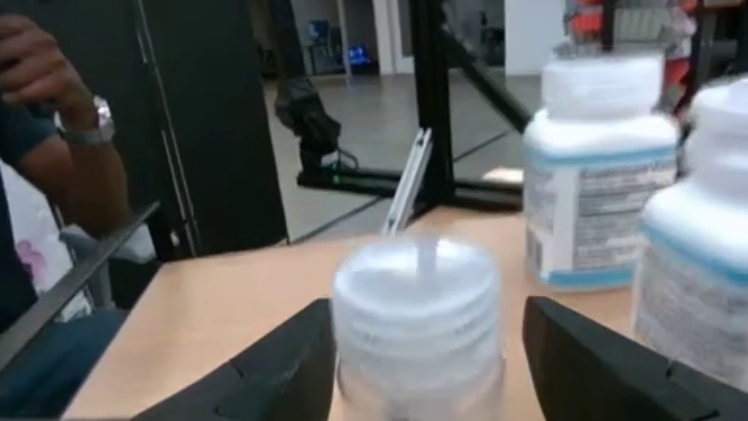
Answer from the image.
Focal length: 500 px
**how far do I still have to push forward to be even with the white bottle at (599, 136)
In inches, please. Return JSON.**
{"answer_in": 2.8}

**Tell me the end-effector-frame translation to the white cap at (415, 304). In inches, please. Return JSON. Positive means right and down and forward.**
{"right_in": -0.2, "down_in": -0.5, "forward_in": -0.6}

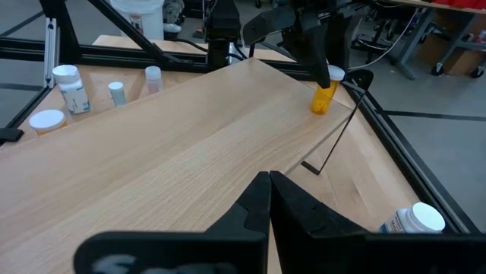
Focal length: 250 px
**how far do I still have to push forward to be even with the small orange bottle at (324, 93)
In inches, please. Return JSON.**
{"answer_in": 8.5}

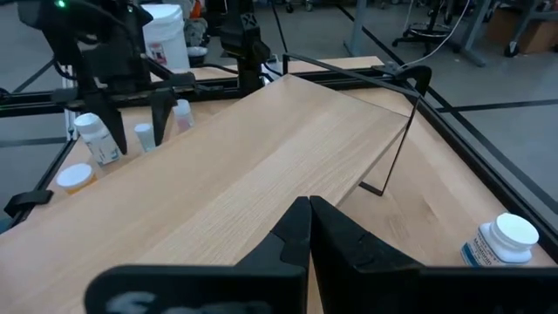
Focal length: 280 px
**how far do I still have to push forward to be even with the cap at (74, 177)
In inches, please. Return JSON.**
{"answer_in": 10.2}

